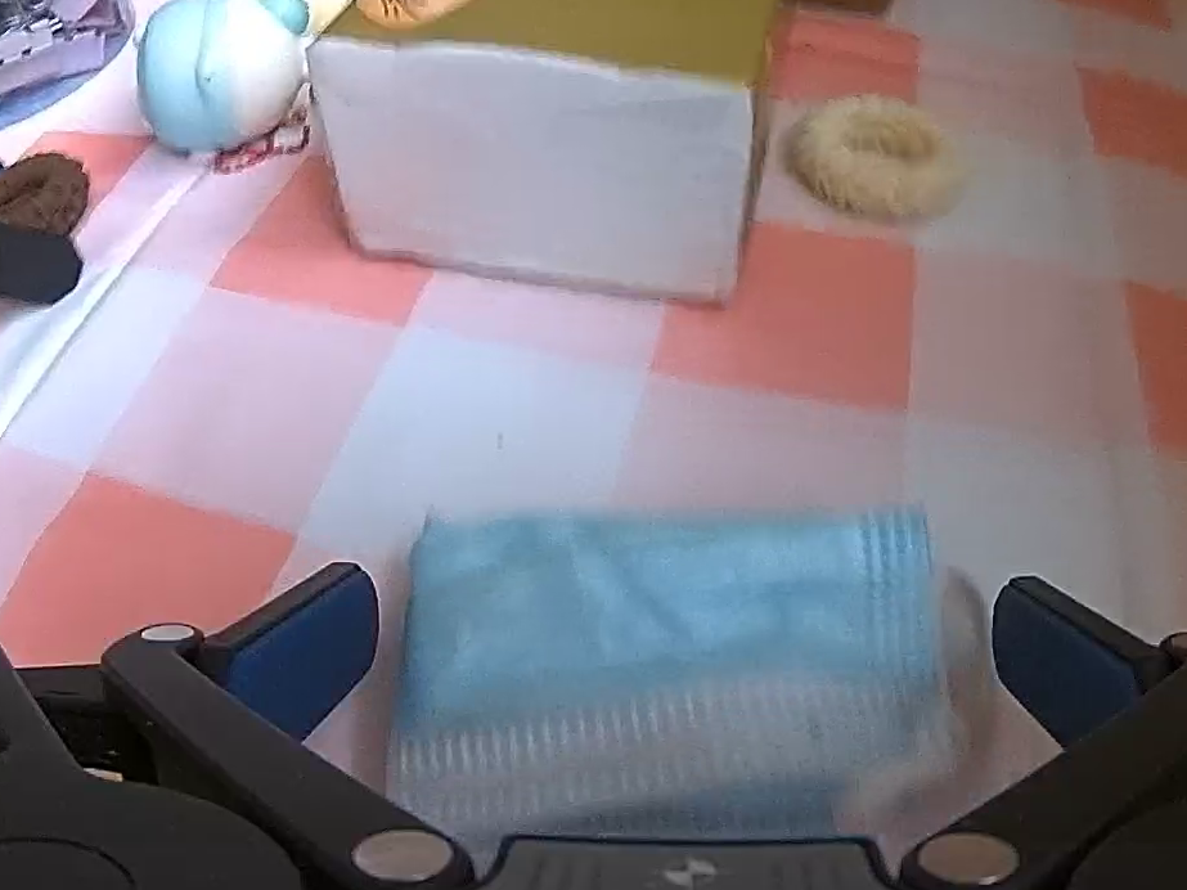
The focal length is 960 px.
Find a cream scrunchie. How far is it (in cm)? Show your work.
Position in the image: (875, 157)
Edge pixels: (787, 144), (961, 169)
Size in pixels = √((961 - 787)² + (169 - 144)²) = 176 px
Real size ≈ 4.7 cm
Distance = focal length · real size / size in pixels = 960 · 4.7 / 176 = 25.6 cm
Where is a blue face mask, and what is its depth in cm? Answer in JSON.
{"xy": [596, 674], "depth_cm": 11.3}
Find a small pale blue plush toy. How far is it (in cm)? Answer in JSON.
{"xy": [224, 53], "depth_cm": 22.3}
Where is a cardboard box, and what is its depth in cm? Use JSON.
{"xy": [539, 93], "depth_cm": 18.3}
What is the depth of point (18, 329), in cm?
20.2
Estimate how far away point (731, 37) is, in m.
0.186
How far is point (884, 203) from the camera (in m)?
0.239
